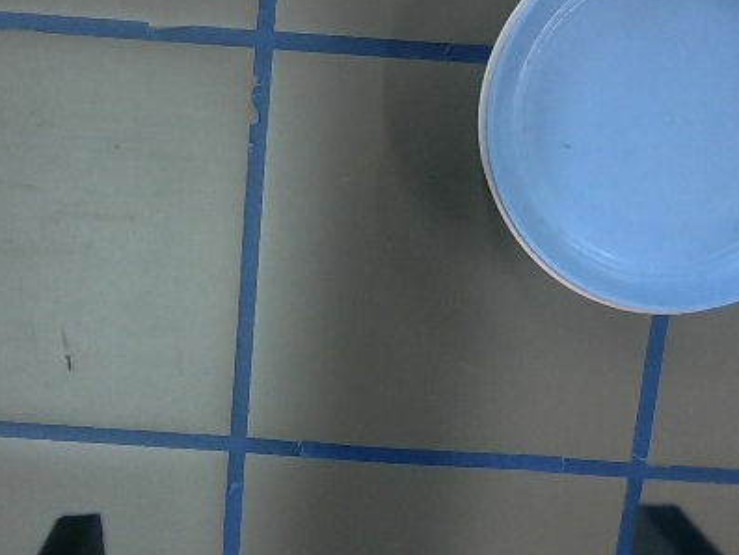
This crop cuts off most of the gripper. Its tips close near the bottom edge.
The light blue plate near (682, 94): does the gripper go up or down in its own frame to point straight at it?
To aim directly at the light blue plate near (682, 94), the end effector must shift, in its own frame, up.

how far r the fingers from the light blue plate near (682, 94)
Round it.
About 0.40 meters from the light blue plate near (682, 94).

